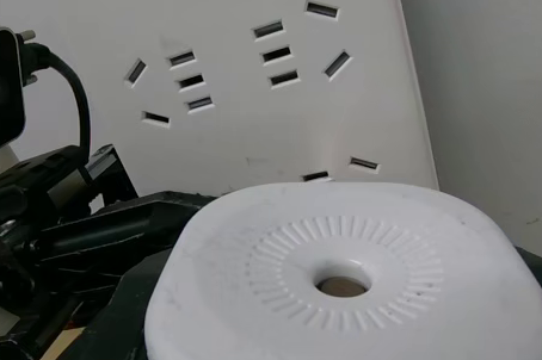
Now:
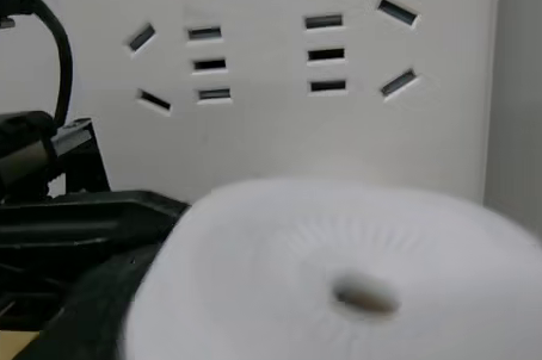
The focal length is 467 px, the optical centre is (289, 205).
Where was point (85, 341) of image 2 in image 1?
on the gripper
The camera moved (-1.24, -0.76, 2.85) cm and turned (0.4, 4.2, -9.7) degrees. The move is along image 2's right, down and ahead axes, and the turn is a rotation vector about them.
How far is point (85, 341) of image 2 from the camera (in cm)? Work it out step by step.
Match in image 1: it moves with the camera, so can't triangulate
Estimated depth ≈ 6.6 cm
